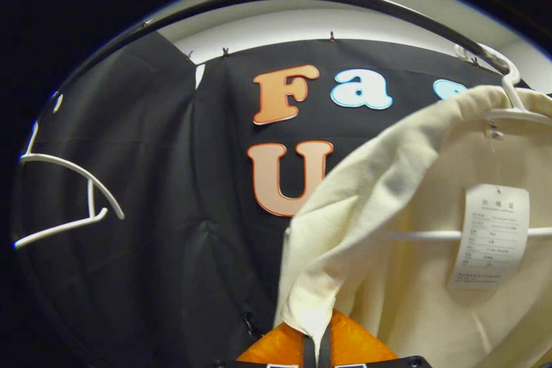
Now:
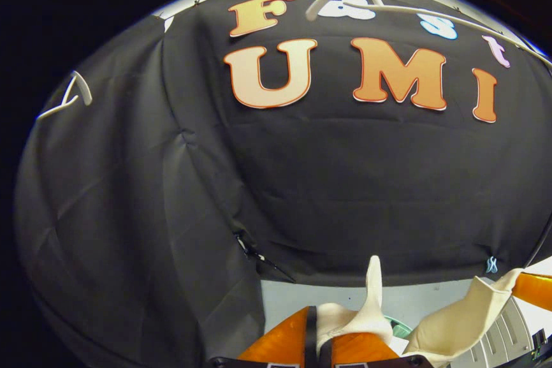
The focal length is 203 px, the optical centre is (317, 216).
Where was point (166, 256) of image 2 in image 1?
[177, 324]
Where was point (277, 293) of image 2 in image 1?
out of view
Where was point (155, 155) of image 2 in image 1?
[179, 236]
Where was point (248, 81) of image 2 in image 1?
[268, 185]
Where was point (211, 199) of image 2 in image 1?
[225, 283]
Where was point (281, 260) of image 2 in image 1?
hidden
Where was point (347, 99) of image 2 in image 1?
hidden
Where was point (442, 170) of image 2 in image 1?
hidden
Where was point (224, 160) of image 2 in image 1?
[241, 250]
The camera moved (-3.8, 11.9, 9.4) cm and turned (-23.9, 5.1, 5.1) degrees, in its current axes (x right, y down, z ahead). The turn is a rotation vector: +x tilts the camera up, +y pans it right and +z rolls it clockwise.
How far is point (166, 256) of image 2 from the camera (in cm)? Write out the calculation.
In image 1: (177, 324)
Lens distortion: too large to triangulate
Estimated depth ~ 58.8 cm
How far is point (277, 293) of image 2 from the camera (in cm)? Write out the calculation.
In image 1: out of view, so can't triangulate
Estimated depth ~ 107.8 cm
